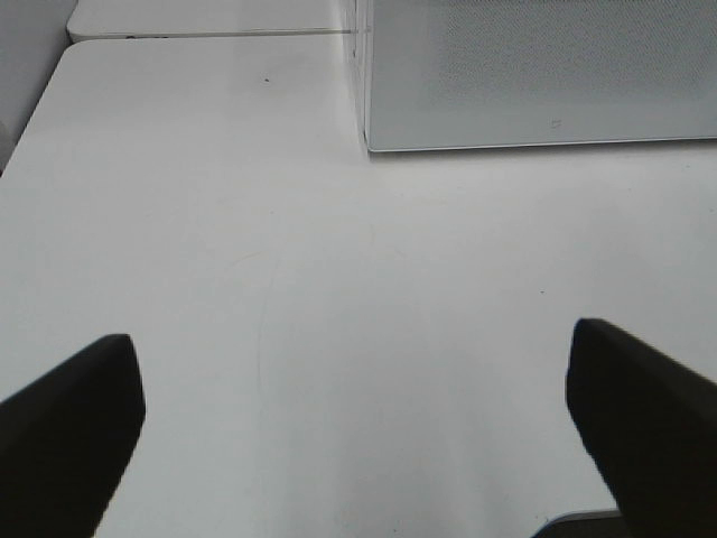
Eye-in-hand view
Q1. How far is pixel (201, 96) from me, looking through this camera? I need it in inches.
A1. 25.3

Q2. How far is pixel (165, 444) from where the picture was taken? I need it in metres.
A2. 0.368

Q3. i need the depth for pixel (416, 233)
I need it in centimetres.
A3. 49.1

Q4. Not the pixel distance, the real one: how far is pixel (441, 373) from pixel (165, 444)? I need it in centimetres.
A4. 19.5

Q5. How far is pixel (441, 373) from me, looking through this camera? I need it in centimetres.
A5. 40.0

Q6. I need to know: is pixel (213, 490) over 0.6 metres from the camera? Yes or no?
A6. No.

